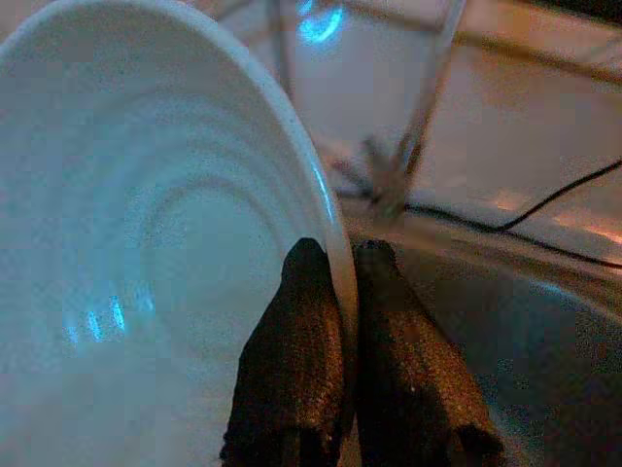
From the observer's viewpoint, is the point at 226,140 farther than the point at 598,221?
No

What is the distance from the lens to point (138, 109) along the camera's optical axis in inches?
5.24

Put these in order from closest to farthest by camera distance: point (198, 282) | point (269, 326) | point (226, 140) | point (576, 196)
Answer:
point (269, 326)
point (226, 140)
point (198, 282)
point (576, 196)

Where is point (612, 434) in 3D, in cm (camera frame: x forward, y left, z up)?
(31.3, -24.3, -16.3)

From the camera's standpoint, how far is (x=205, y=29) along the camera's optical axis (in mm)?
81

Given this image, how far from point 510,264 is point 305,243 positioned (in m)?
0.358

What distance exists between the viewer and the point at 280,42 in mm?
424

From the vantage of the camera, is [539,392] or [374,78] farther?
[374,78]

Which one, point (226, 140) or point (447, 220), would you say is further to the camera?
point (447, 220)

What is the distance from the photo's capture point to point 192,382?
0.491 feet

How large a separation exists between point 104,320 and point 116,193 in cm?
5.3

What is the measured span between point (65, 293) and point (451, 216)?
1.301 ft

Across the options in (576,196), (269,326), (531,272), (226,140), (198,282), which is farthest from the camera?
(576,196)

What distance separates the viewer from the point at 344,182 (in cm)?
44.8

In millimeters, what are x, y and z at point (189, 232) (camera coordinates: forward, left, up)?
(147, 45, -1)

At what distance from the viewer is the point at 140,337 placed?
0.160m

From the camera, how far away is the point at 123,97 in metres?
0.131

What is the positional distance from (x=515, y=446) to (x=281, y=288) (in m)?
0.402

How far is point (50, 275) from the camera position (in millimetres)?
158

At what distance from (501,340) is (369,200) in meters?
0.195

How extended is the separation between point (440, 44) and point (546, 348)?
0.298 m

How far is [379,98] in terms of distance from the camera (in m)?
0.428

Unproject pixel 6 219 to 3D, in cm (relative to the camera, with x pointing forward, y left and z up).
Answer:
(14.7, 11.4, 0.4)
